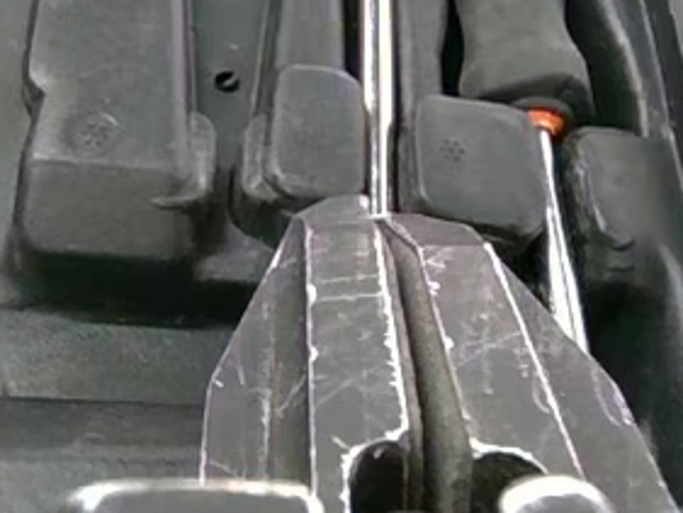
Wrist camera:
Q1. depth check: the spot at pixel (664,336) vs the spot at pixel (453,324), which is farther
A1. The spot at pixel (664,336)

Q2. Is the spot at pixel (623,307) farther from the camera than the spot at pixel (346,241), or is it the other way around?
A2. The spot at pixel (623,307)

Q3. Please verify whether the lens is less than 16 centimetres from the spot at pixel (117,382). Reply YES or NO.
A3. YES

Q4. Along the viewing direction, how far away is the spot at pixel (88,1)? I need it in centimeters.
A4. Around 12.2 centimetres

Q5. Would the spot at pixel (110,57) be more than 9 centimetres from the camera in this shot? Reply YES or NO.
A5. YES

